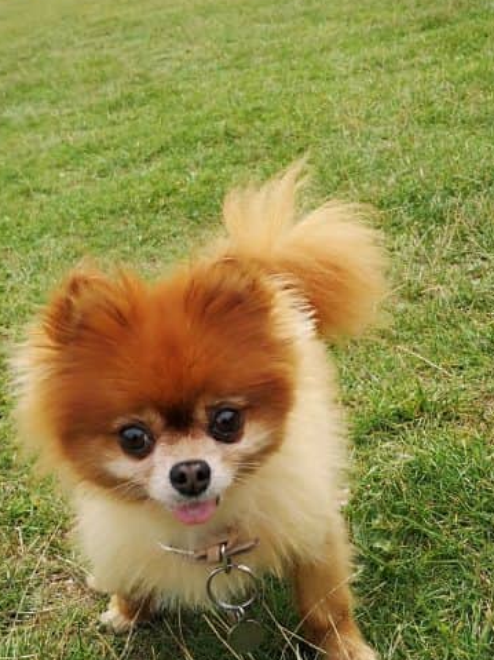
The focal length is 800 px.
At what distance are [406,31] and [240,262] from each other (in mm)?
7525

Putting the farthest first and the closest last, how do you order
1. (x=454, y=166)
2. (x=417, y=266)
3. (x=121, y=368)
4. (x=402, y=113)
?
(x=402, y=113), (x=454, y=166), (x=417, y=266), (x=121, y=368)

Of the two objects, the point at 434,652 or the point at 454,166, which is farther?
the point at 454,166

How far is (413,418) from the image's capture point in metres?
3.26

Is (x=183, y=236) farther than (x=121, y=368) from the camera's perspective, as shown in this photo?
Yes

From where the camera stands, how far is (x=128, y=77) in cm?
1015

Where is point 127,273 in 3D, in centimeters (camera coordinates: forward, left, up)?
(220, 33, 16)

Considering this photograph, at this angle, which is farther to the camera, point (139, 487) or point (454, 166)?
point (454, 166)

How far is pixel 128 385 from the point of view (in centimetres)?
196

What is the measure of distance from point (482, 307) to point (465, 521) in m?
1.33

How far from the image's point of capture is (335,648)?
236cm

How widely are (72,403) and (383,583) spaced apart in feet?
3.94

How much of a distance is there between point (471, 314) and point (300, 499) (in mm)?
1788

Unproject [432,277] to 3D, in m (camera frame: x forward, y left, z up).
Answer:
(4.05, -0.93, 0.27)

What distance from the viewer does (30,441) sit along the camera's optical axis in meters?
2.34

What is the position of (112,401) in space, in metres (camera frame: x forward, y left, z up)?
(1.99, 0.33, -0.17)

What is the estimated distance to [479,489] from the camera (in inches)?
109

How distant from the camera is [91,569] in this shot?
276 centimetres

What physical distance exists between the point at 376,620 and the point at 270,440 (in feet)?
2.47

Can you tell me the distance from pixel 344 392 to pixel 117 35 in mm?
11978

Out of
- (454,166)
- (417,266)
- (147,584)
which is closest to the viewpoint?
(147,584)

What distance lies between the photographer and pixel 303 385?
2333 millimetres

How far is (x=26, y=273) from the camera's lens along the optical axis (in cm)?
520
